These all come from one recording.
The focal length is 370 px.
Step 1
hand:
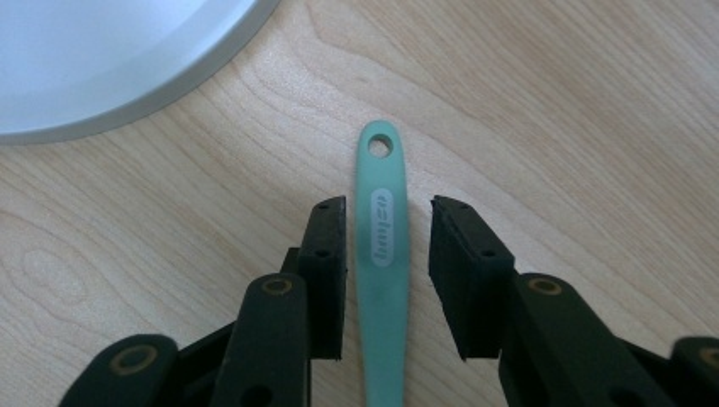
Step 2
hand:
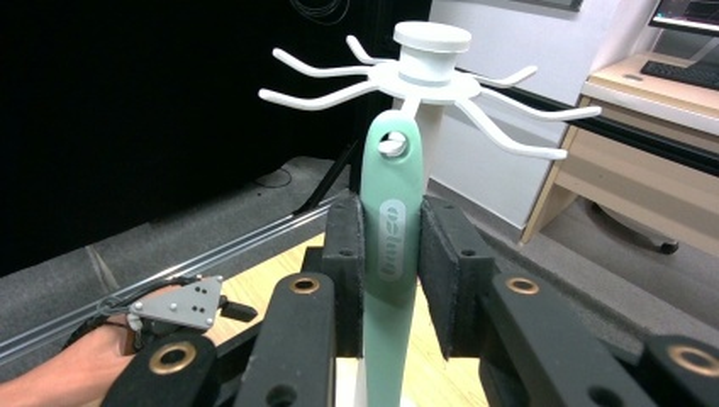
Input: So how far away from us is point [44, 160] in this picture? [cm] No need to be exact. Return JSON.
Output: {"estimate_cm": 105}
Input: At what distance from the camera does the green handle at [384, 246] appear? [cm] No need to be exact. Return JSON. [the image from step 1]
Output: {"estimate_cm": 12}
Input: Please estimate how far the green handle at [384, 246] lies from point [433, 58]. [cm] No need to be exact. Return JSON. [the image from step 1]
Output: {"estimate_cm": 7}
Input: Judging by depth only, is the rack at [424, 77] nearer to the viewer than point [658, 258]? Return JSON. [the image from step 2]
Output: {"estimate": true}
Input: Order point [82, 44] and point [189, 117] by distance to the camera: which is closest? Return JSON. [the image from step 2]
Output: {"estimate": "point [82, 44]"}
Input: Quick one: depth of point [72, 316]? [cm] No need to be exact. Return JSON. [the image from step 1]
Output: {"estimate_cm": 12}
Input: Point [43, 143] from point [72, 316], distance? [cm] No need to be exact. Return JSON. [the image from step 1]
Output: {"estimate_cm": 6}
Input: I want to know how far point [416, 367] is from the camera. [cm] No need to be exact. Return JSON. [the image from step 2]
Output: {"estimate_cm": 48}
